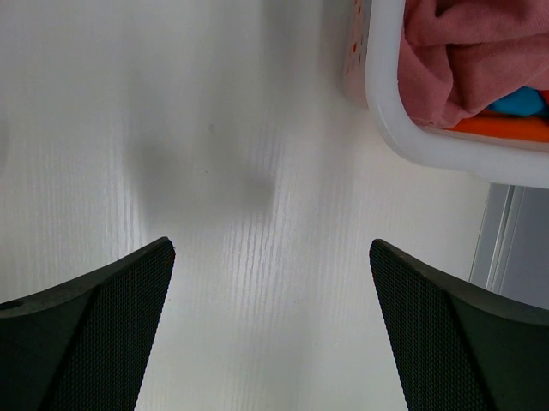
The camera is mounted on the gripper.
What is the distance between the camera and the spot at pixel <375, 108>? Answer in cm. ~13.3 centimetres
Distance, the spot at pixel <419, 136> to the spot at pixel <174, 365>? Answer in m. ~0.223 metres
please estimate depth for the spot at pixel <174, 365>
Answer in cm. ~24.3 centimetres
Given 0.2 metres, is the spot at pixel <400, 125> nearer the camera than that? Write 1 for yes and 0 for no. 1
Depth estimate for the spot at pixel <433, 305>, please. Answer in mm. ~91 millimetres
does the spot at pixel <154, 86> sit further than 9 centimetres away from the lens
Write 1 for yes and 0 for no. 1
